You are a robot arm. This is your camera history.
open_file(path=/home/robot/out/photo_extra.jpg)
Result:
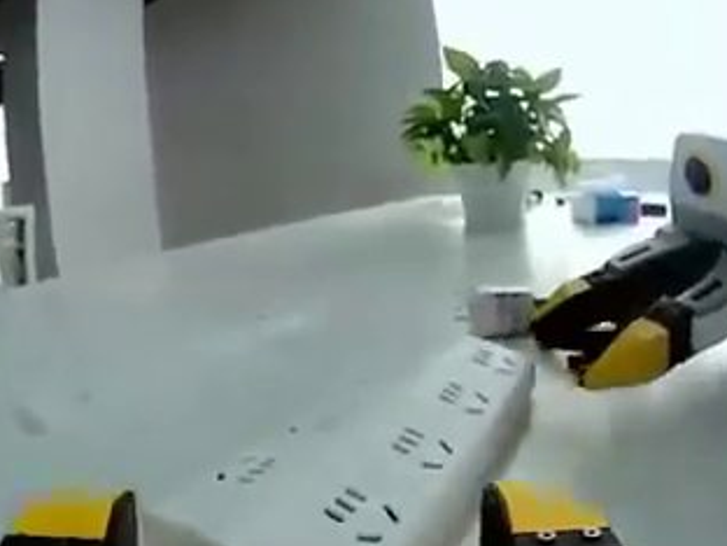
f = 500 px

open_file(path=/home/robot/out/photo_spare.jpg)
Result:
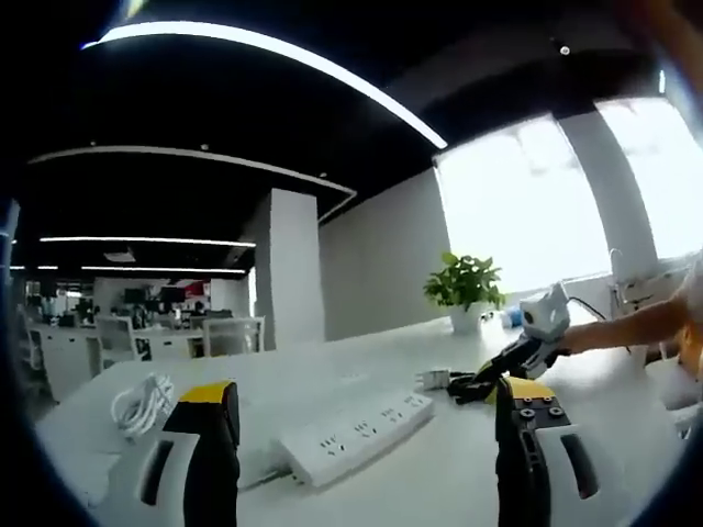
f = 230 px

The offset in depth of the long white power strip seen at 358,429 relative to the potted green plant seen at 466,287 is -65.9 centimetres.
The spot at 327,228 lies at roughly 394.6 centimetres from the camera.
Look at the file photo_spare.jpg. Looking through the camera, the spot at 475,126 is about 197.0 centimetres away.
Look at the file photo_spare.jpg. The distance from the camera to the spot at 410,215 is 272.6 centimetres.
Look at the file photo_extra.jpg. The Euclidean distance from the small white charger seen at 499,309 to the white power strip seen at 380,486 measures 21.9 centimetres.
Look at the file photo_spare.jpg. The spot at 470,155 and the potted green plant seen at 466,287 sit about 205.2 centimetres from each other.
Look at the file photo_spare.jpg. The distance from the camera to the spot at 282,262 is 298.9 centimetres.
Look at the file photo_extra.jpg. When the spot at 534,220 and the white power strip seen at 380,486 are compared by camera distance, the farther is the spot at 534,220.
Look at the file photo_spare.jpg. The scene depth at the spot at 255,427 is 23.8 centimetres.
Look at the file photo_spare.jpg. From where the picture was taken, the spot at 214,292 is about 444.1 centimetres away.
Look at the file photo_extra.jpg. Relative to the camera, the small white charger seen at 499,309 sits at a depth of 34.7 centimetres.
